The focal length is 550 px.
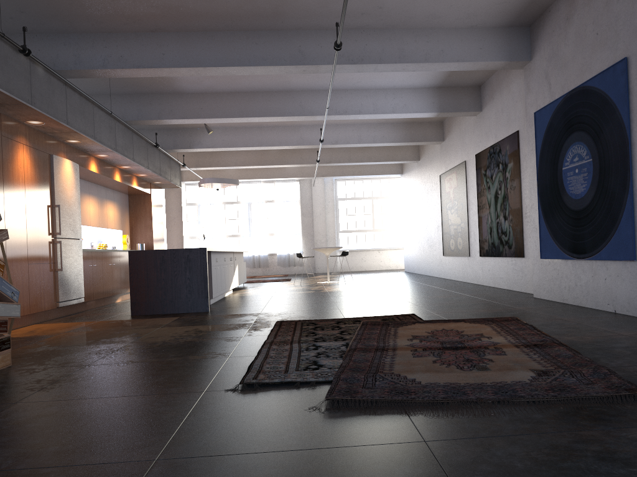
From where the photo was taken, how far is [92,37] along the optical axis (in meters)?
7.58

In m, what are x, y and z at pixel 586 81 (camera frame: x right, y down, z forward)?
(2.88, -1.99, 6.48)

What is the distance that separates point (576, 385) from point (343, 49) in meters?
6.16

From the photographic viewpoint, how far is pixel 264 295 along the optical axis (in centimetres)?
1110

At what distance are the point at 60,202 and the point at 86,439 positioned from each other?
674 cm

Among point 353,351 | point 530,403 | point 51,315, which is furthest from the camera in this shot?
point 51,315

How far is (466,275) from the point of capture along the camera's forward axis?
487 inches

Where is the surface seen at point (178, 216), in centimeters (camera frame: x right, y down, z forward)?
(-559, -117, 1889)

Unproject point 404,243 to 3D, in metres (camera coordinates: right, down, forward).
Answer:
(2.25, -0.26, 19.73)

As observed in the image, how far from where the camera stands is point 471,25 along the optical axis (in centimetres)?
789

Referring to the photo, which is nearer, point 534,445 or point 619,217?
point 534,445

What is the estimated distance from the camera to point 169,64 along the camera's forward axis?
765cm

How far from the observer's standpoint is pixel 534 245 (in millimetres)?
8188

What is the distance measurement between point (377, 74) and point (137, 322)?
5.90m

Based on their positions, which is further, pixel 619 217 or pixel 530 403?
pixel 619 217

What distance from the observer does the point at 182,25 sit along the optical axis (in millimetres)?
7443

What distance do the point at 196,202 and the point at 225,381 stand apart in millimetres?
19153

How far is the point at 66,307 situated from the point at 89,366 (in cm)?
491

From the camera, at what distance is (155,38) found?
7.64 metres

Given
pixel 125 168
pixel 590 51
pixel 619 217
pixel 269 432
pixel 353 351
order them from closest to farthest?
1. pixel 269 432
2. pixel 353 351
3. pixel 619 217
4. pixel 590 51
5. pixel 125 168

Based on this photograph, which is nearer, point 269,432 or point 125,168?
point 269,432

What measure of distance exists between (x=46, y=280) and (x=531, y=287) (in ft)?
24.1

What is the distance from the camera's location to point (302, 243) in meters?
22.0
